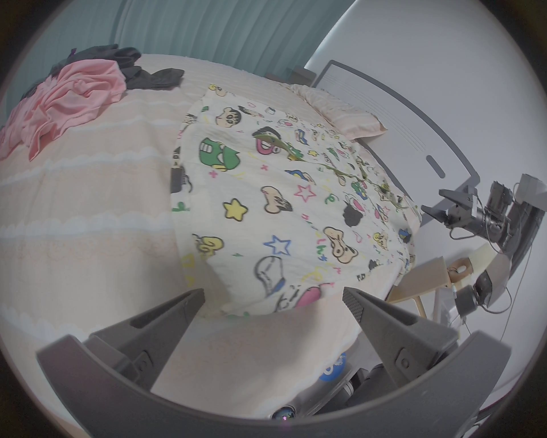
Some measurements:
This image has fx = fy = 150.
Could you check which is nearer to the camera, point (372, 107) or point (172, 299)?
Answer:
Point (172, 299) is nearer the lens.
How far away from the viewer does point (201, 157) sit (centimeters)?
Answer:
Estimated at 13.8cm.
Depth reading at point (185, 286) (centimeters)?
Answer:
Roughly 8.0cm.
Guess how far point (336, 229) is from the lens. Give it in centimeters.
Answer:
Looks like 17.8cm.
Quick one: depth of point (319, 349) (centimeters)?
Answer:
Looks like 9.4cm.
